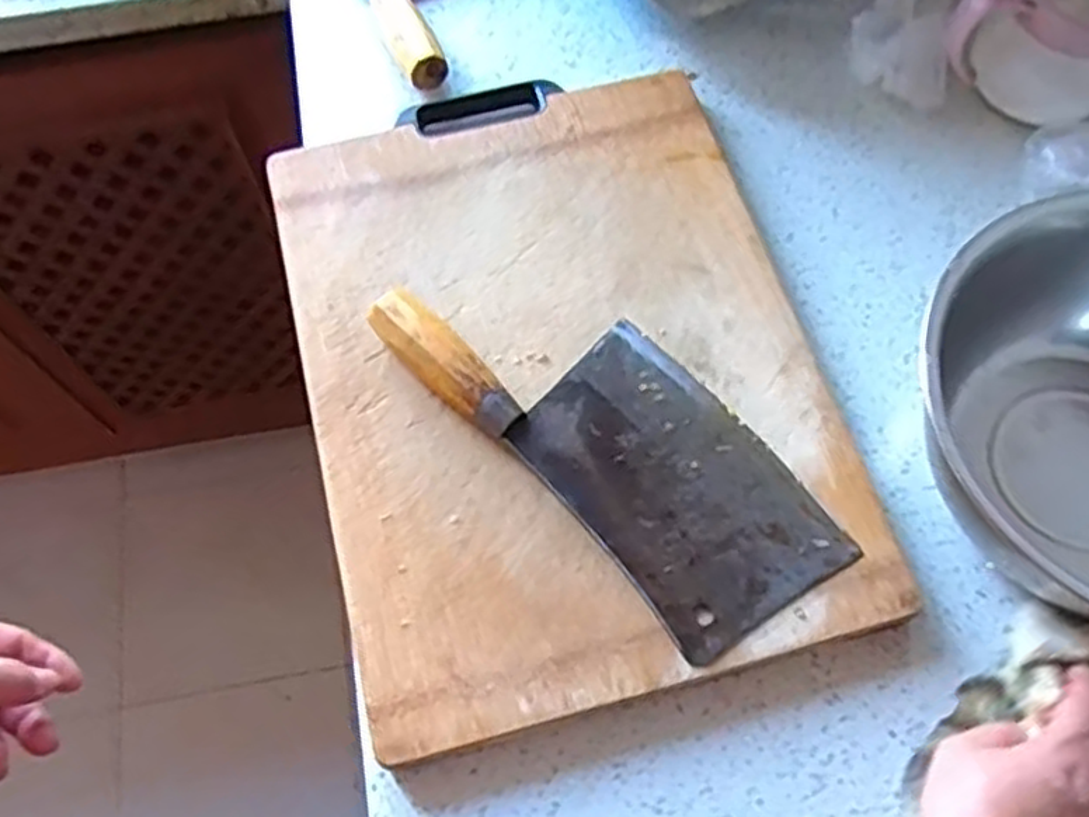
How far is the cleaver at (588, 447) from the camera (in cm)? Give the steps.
Edges: (392, 291), (735, 647)
Real span ~ 26.0 cm
Apparent span = sqrt((735 - 392)**2 + (647 - 291)**2) = 494 px
Focal length ~ 930 px
Depth = focal length * real span / apparent span = 930 * 26.0 / 494 = 48.9 cm
